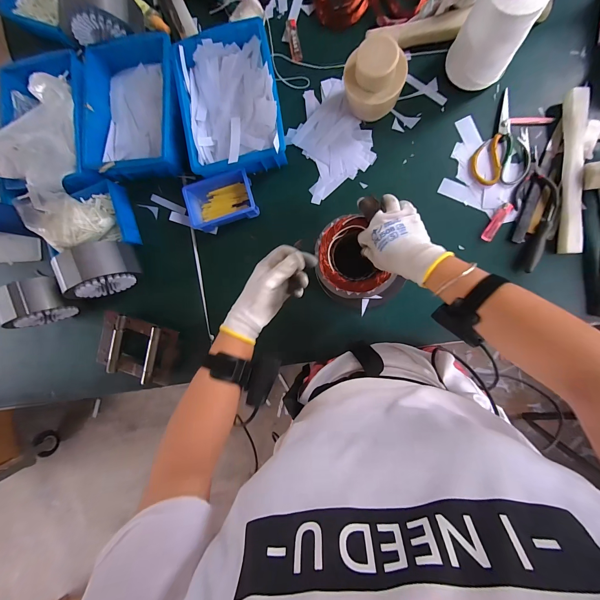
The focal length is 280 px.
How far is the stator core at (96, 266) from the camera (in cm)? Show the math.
Endpoints: (52, 270), (141, 270)
Actual size ≈ 19.3 cm
Apparent size = 141 − 52 = 89 px
Distance from the camera = focal length × actual size ÷ apparent size = 280 × 19.3 ÷ 89 = 60.7 cm
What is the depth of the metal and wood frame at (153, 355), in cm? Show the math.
Endpoints: (100, 338), (175, 362)
Actual size ≈ 18.3 cm
Apparent size = √((175 − 100)² + (362 − 338)²) = 79 px
Distance from the camera = focal length × actual size ÷ apparent size = 280 × 18.3 ÷ 79 = 64.9 cm
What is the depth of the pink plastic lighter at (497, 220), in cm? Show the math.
Endpoints: (510, 203), (482, 240)
Actual size ≈ 9.3 cm
Apparent size = √((510 − 482)² + (240 − 203)²) = 46 px
Distance from the camera = focal length × actual size ÷ apparent size = 280 × 9.3 ÷ 46 = 56.6 cm
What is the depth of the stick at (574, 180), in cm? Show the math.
Endpoints: (577, 86), (568, 254)
Actual size ≈ 31.6 cm
Apparent size = √((577 − 568)² + (254 − 86)²) = 168 px
Distance from the camera = focal length × actual size ÷ apparent size = 280 × 31.6 ÷ 168 = 52.7 cm
